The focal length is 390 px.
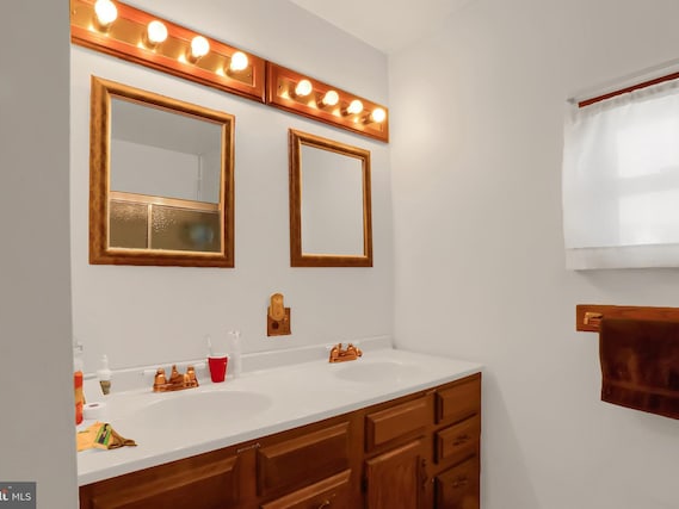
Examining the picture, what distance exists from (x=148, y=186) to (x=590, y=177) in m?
1.67

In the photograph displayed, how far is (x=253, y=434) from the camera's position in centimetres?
106

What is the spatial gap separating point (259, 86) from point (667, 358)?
6.01 ft

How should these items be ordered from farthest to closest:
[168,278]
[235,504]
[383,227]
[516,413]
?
[383,227]
[516,413]
[168,278]
[235,504]

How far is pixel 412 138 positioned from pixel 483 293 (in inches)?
36.8

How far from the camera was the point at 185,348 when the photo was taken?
1.51 meters

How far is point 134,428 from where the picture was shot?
111 centimetres

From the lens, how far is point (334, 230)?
6.68 ft

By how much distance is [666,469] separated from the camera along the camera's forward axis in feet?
4.43

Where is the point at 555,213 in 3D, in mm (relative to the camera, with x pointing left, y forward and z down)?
(-890, 1638, -167)

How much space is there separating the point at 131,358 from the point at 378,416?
2.94 feet

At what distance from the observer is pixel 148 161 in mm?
1463

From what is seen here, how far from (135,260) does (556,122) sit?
174 cm

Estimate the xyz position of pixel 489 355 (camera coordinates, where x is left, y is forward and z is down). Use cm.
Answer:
(-70, 184, 47)

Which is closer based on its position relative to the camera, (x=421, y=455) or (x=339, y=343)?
(x=421, y=455)

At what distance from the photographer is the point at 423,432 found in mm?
1557

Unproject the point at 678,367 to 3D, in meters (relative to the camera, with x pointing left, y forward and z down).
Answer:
(-1.06, 1.25, 0.36)

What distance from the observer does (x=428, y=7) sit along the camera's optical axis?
1951 millimetres

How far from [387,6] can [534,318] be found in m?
1.62

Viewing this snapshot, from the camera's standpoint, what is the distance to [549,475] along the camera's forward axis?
5.37 ft

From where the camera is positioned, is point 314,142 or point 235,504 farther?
point 314,142

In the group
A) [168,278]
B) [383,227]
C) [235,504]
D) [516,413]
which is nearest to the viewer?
[235,504]

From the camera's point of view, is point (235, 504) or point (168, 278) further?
point (168, 278)
